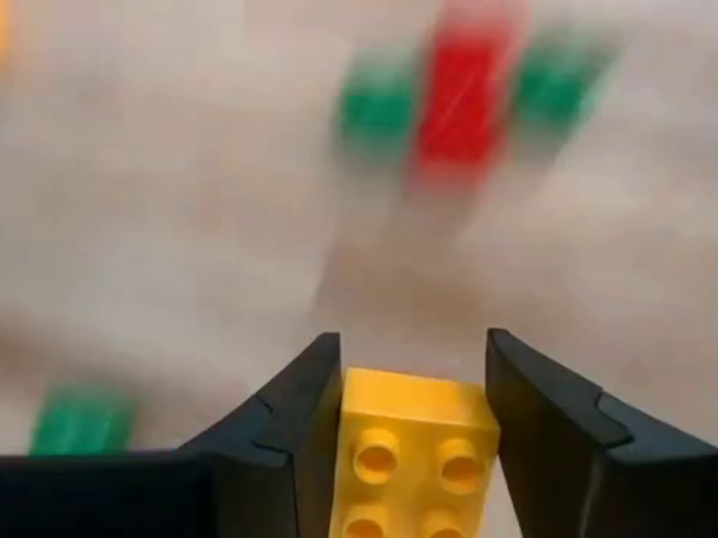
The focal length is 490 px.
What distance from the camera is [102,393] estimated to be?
0.761 feet

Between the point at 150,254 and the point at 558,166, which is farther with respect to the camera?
the point at 150,254

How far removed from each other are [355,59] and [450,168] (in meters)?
0.075

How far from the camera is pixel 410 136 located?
0.664 feet

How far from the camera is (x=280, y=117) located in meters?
0.231

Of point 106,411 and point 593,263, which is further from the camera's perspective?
point 106,411

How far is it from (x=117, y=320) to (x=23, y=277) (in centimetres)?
5.5

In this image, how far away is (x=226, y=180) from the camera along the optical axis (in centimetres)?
23.2

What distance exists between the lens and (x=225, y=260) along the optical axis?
0.229 m

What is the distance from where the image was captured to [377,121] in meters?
0.205

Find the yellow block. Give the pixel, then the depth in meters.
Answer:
(412, 474), 0.092 meters

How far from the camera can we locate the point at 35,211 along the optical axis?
24.4cm

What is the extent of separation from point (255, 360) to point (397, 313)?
6.9 centimetres

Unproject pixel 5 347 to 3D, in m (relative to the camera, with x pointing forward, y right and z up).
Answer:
(0.240, -0.173, -0.038)

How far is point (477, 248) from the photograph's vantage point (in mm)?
215

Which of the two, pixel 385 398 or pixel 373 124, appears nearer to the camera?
pixel 385 398

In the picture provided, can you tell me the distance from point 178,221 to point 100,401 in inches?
3.64

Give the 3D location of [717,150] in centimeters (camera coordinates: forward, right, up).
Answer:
(20.5, 15.6, 5.2)
